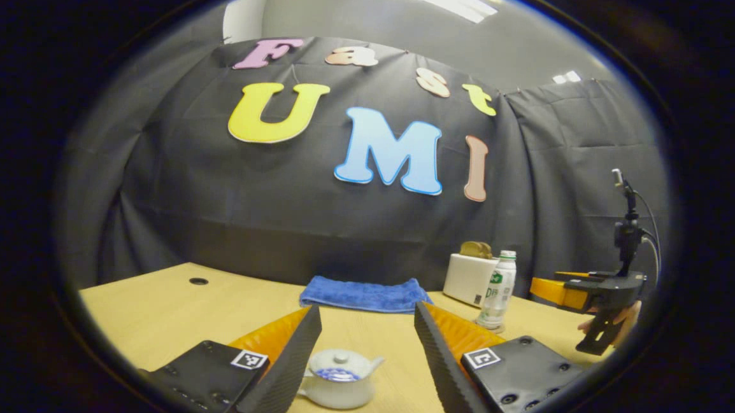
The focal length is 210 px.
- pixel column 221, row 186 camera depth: 548 millimeters
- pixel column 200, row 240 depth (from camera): 516 millimeters
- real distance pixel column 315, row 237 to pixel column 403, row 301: 332 millimeters
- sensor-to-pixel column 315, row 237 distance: 595 millimeters
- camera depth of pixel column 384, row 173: 663 millimeters
